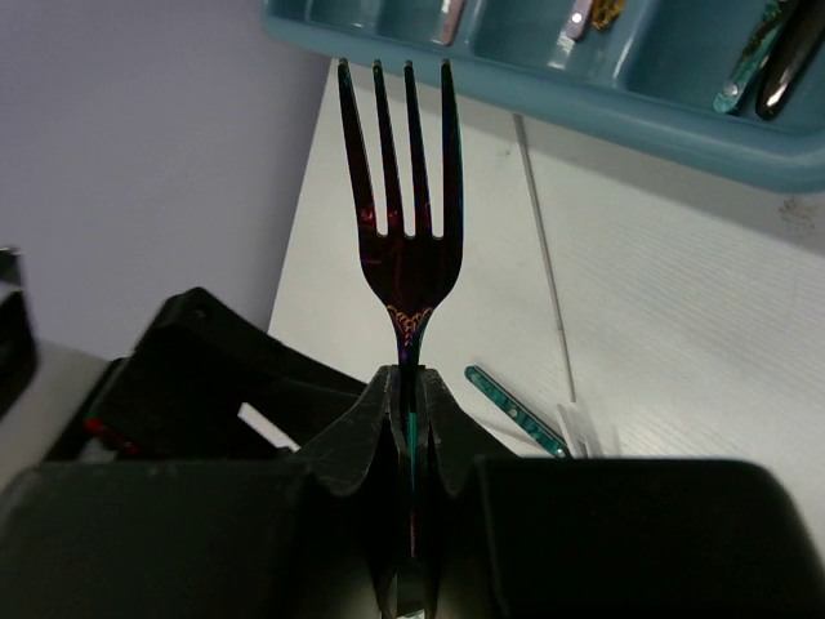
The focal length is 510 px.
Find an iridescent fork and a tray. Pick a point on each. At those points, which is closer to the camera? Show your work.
Iridescent fork: at (410, 271), depth ~ 13.6 cm
Tray: at (637, 84), depth ~ 27.1 cm
Comparison: 13.6 < 27.1
Answer: iridescent fork
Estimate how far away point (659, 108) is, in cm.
21.8
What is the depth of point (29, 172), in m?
0.485
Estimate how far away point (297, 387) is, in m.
0.197
